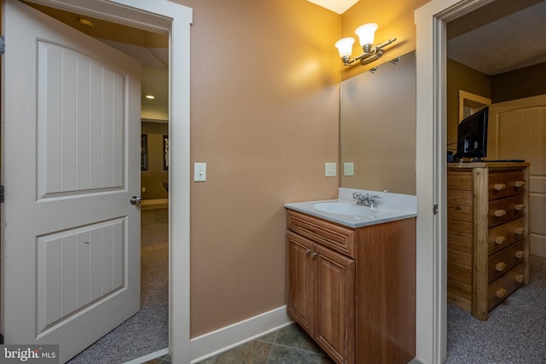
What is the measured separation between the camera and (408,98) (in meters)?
1.50

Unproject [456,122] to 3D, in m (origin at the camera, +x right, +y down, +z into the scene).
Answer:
(2.19, -0.71, 2.80)

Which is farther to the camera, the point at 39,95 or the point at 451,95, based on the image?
the point at 451,95

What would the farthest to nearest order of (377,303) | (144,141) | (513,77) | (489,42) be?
1. (144,141)
2. (513,77)
3. (489,42)
4. (377,303)

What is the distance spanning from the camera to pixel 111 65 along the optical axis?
1620 mm

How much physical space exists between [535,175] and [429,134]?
303 centimetres

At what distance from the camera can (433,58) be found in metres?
1.33

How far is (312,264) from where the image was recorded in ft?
4.86

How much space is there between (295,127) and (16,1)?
1.67 metres

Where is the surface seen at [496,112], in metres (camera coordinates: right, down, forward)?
(3.16, -0.99, 3.32)

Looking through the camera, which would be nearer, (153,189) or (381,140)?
(381,140)

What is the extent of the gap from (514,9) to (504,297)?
2.49 metres

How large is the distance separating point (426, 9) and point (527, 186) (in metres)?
2.08

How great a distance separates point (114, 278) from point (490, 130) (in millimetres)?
4823

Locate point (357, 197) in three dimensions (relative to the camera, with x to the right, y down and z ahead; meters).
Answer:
(0.64, 0.12, 1.77)

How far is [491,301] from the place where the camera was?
6.28 ft

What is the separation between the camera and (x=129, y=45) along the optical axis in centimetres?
200

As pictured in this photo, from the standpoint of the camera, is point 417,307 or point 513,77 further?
point 513,77

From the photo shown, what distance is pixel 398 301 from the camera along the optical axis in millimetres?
1337

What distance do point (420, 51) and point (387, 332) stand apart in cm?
162

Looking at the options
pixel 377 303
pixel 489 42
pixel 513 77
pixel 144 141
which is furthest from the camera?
pixel 144 141

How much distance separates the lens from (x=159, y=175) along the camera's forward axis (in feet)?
22.3

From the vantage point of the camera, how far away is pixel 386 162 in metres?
1.67
